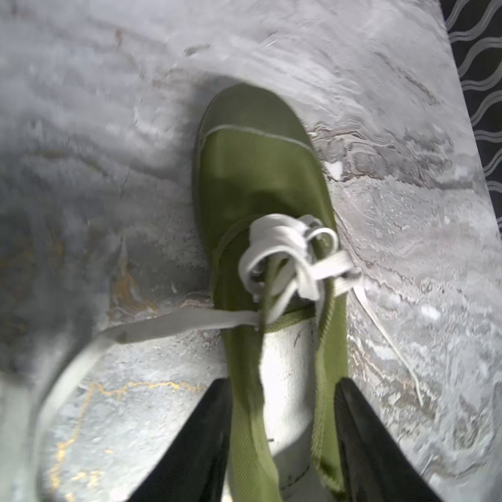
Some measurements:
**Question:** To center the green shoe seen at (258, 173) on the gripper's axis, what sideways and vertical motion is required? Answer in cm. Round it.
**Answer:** 2 cm to the left; 4 cm up

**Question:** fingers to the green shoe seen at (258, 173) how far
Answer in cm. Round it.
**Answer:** 12 cm

